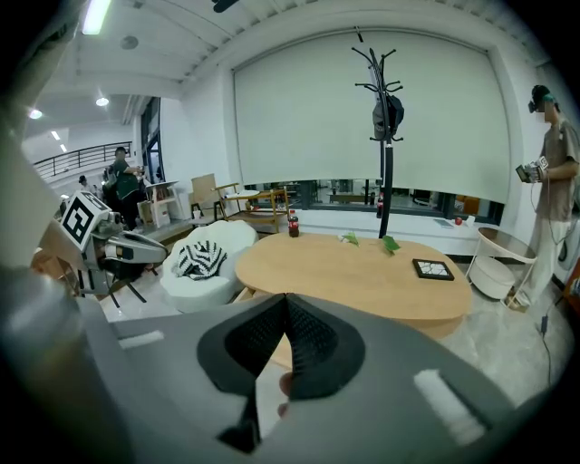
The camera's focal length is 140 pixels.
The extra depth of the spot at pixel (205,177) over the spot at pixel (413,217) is 73 cm.
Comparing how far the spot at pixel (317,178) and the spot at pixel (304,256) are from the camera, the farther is the spot at pixel (317,178).
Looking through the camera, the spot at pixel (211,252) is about 86 cm away.
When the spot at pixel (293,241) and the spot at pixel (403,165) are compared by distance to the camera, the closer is the spot at pixel (293,241).
